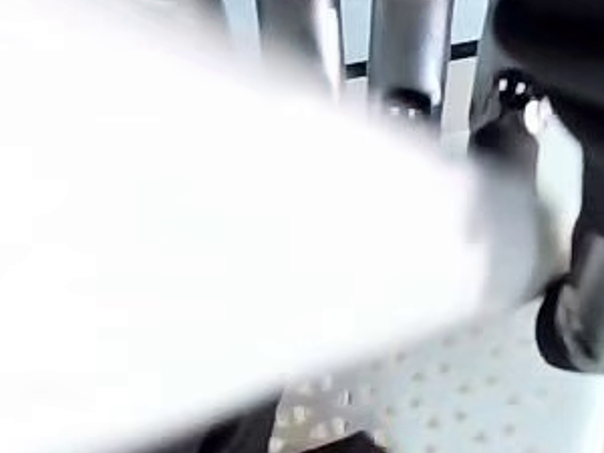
camera range to pixel [411, 37]	0.105 m
viewer distance to pixel [411, 268]	0.097 m
closest to lens, pixel [588, 111] or pixel [272, 343]	Pixel [588, 111]
